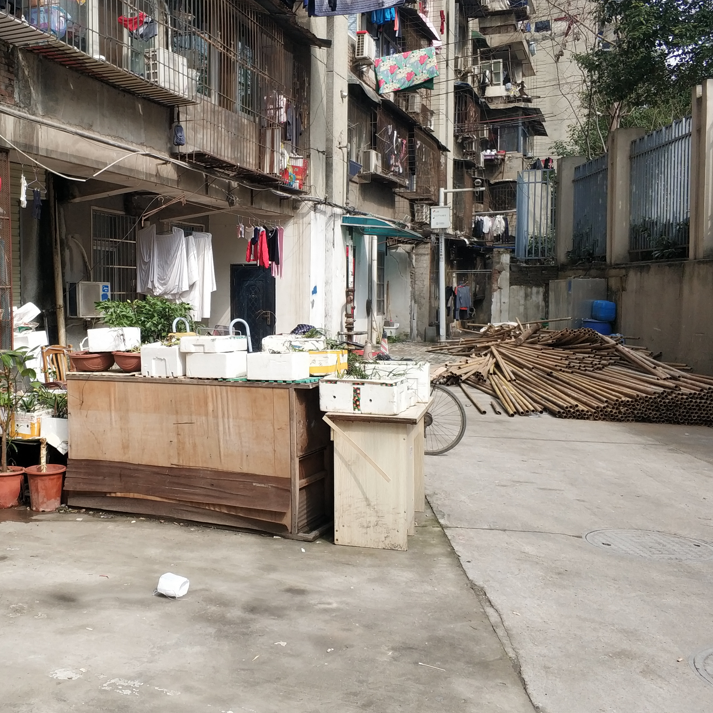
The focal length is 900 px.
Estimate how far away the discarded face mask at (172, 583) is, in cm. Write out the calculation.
Opposite edges: (158, 582), (188, 590)
Actual span ≈ 15.5 cm
Apparent span = √((188 - 158)² + (590 - 582)²) = 31 px
Distance = focal length × actual span / apparent span = 900 × 15.5 / 31 = 450.0 cm
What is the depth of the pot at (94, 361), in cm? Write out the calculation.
Opposite edges: (70, 361), (113, 361)
Actual span ≈ 32.9 cm
Apparent span = 113 - 70 = 43 px
Distance = focal length × actual span / apparent span = 900 × 32.9 / 43 = 688.6 cm
